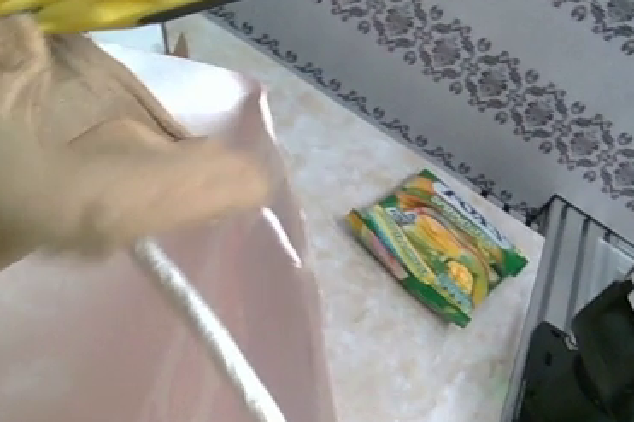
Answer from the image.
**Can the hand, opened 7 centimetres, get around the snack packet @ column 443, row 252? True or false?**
false

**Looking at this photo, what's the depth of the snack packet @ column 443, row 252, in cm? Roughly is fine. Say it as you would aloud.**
fifty-eight centimetres

